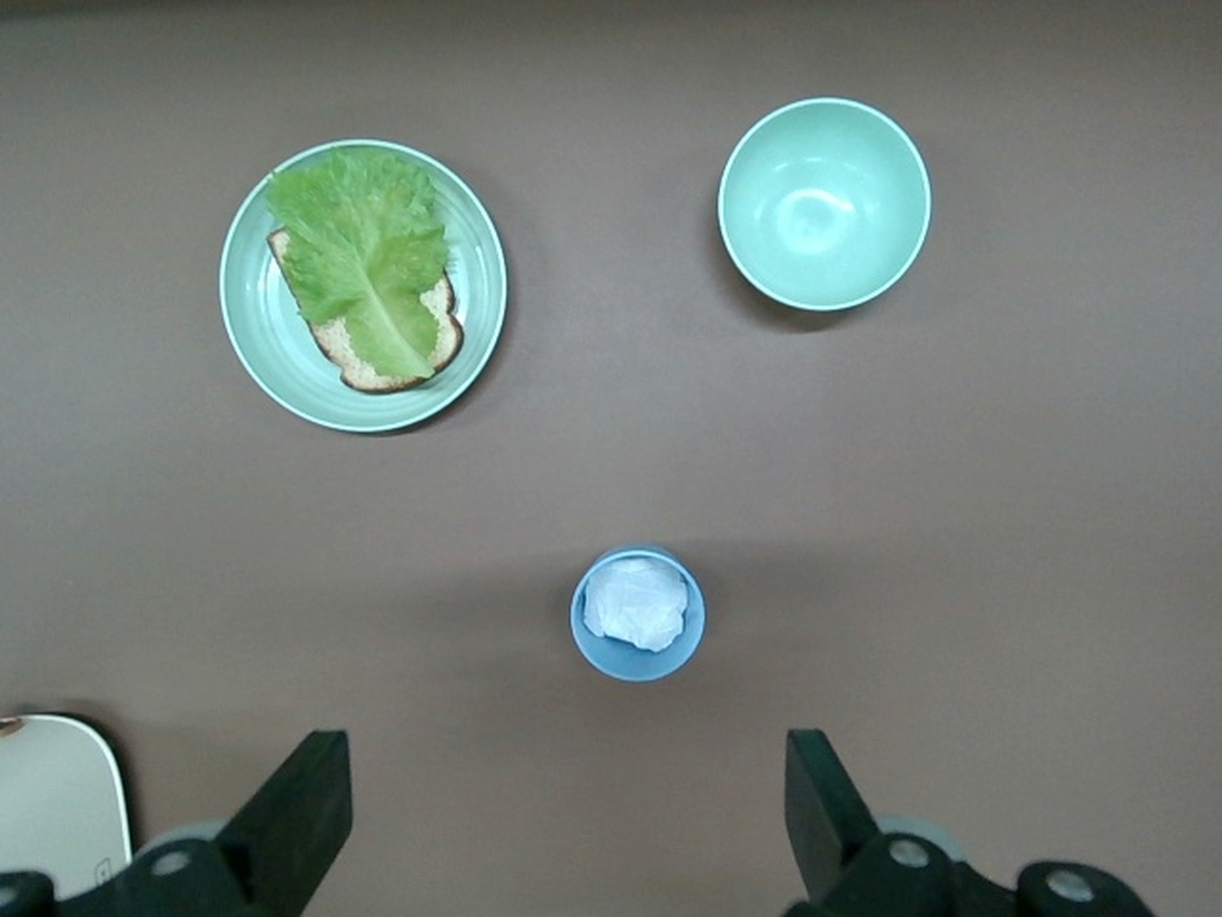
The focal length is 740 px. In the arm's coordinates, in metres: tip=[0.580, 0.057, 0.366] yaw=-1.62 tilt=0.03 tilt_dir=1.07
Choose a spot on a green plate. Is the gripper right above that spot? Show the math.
Green plate: pixel (277, 352)
Going straight down, the gripper lands at: (615, 513)
Gap right in the picture: about -0.237 m
Gap up in the picture: about 0.118 m
Picture right, in the arm's axes = (cos(yaw), sin(yaw)) = (cos(-1.62), sin(-1.62)) = (-0.049, -0.999)
Picture up, in the arm's axes = (-sin(yaw), cos(yaw)) = (0.999, -0.049)
Move = gap right * picture right + gap up * picture up = -0.237 * (-0.049, -0.999) + 0.118 * (0.999, -0.049) = (0.129, 0.231) m
Goal = tip + move = (0.580, 0.057) + (0.129, 0.231) = (0.709, 0.288) m
Distance to move = sqrt(0.129^2 + 0.231^2) = 0.265 m
Lined up (within 0.02 m)? 0.265 >= 0.02, so no
